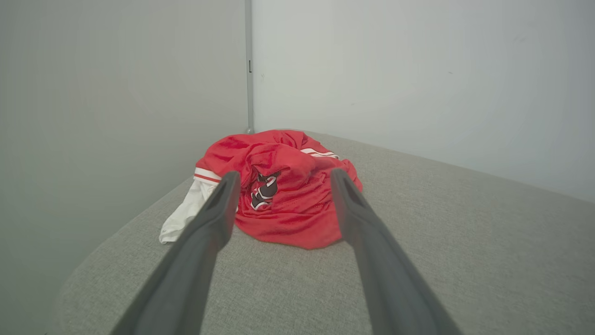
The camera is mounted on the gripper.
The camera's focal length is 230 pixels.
[request] From pixel (304,275), how far is the jersey T-shirt near (297,219)? Use inches.
[reply] approximately 2.3 inches
[request] Depth of the jersey T-shirt near (297,219) from the viewer? Use inches.
[reply] approximately 10.2 inches
[request] Could you tell me how far apart pixel (159,169) and pixel (439,25) really are? Use inches.
[reply] approximately 28.3 inches
[request] Can you measure pixel (59,179) to pixel (432,227)? Use inches.
[reply] approximately 22.2 inches
[request] Would you say pixel (222,84) or pixel (439,25) is farther from the camera?
[reply] pixel (222,84)
